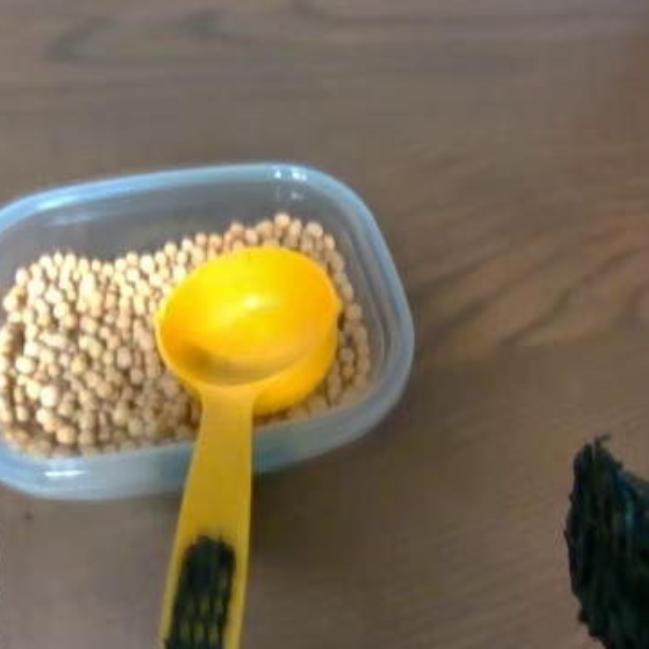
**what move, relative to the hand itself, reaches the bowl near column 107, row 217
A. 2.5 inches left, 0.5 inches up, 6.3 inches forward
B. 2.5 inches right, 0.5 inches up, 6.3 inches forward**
A.

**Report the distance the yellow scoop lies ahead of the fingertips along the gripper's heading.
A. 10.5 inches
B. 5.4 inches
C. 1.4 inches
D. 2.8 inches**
B.

